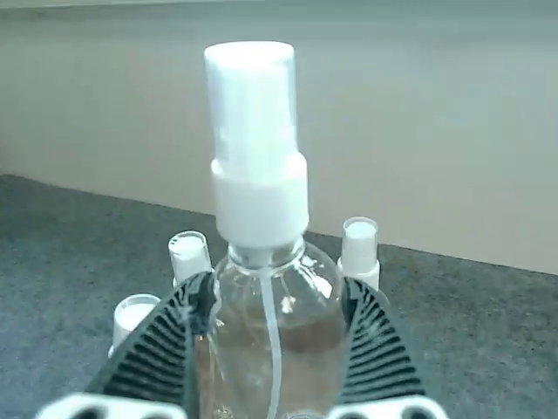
**In this picture, how far from the camera is point column 355, row 34? Roughly is fine. Write numbers in words.**
thirty-four centimetres

**What's the distance from my viewpoint to point column 492, row 85? Roughly is fine. Write numbers in words.**
thirty-two centimetres

**What's the spatial distance between the pale wall at column 453, row 114 and the bottle at column 269, row 349? Roughly is fine. Write numbers in words.**
thirty centimetres

**Estimate depth: point column 468, row 215. Roughly is fine. Write numbers in words.**
thirty-eight centimetres

**Guess how far the bottle at column 269, row 349 is from the lens. Roughly is fine. Write numbers in words.**
ten centimetres

